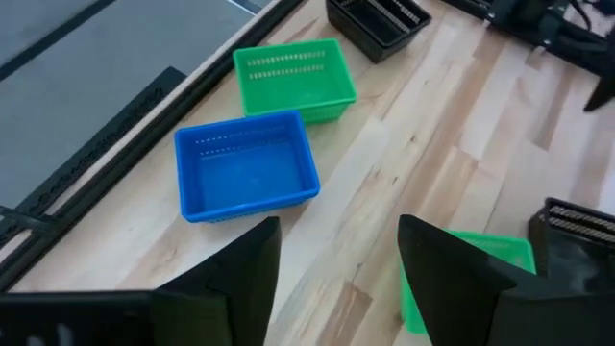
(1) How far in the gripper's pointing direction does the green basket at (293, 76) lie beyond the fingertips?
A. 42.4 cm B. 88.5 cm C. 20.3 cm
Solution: A
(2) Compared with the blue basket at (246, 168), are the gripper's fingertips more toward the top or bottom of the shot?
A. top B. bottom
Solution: B
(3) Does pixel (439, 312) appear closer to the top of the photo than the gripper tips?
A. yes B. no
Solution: B
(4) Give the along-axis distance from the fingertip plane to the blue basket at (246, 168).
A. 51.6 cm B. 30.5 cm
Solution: B
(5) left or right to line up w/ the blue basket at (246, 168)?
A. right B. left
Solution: B
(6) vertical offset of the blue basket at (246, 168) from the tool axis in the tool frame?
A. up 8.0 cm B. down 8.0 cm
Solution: B
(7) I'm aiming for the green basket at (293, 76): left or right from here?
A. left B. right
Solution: A
